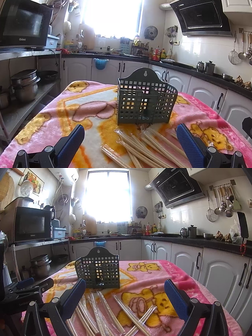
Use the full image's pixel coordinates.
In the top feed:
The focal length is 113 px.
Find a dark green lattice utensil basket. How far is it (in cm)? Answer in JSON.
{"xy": [145, 103], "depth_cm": 34.1}
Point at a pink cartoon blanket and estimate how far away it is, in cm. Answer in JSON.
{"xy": [42, 130], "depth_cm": 22.9}
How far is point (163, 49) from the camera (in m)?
2.021
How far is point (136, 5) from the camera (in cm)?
179.7
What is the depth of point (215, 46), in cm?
104.2
